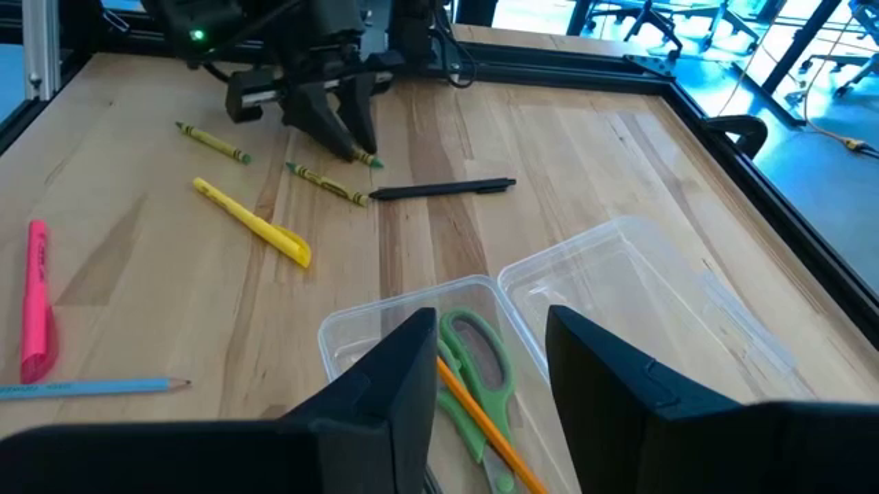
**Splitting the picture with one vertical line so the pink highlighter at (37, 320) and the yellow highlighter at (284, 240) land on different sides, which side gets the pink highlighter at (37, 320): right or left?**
left

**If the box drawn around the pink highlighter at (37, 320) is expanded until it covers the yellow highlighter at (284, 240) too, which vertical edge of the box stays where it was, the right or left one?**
left

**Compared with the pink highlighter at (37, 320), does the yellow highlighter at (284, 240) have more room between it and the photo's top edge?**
no

